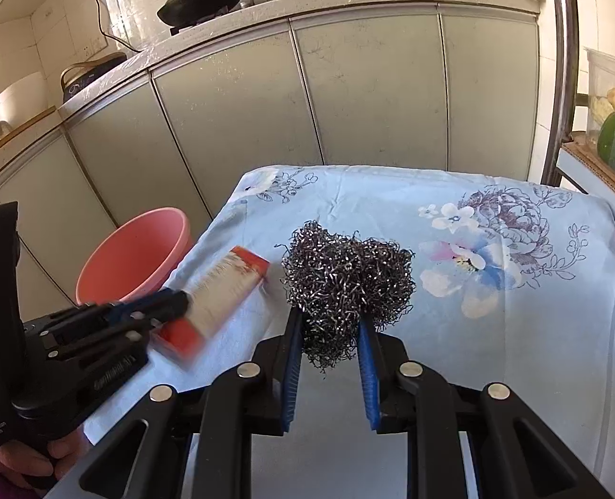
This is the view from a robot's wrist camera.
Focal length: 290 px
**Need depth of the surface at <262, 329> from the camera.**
roughly 25.6 cm

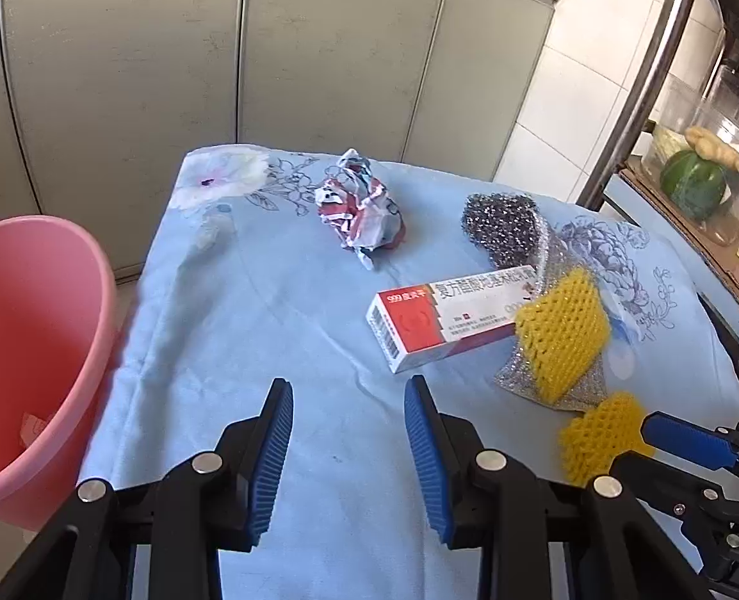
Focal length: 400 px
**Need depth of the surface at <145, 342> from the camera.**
roughly 18.3 cm

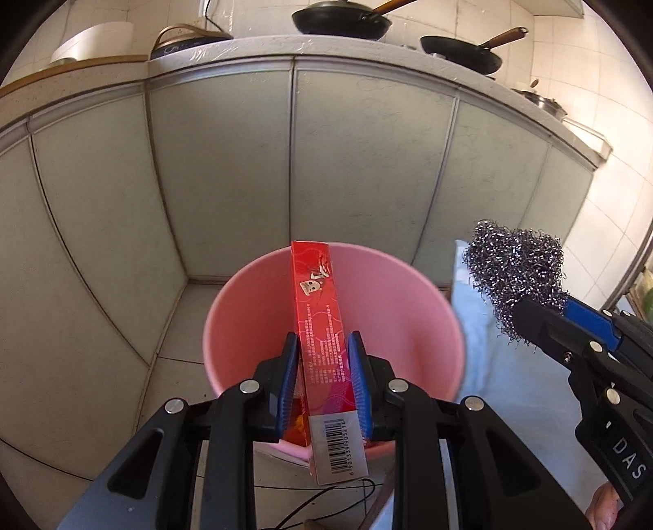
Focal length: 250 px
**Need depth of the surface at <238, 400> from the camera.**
roughly 7.1 cm

